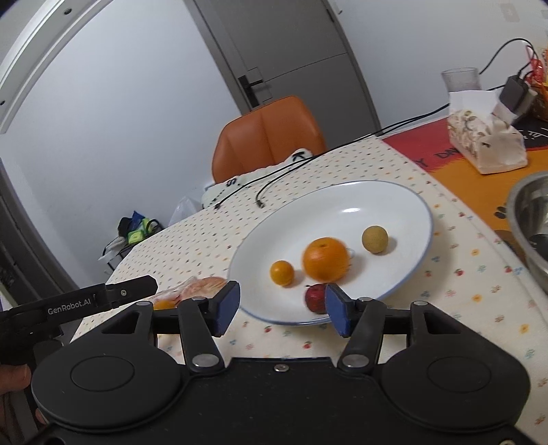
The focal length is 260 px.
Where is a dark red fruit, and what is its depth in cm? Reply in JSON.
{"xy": [316, 298], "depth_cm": 19.5}
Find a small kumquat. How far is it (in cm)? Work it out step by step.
Pixel: (282, 272)
Endpoints: (269, 273), (295, 273)
Apparent size = 295 − 269 = 26 px
True size ≈ 2.5 cm
Distance from the camera = focal length × true size ÷ apparent size = 260 × 2.5 ÷ 26 = 25.0 cm
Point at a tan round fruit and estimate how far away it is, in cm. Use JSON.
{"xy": [375, 239], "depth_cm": 22.6}
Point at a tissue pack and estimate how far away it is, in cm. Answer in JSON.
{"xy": [486, 144], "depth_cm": 23.5}
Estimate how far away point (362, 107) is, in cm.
160.4
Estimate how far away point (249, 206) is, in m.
0.500
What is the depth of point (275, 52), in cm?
141.2
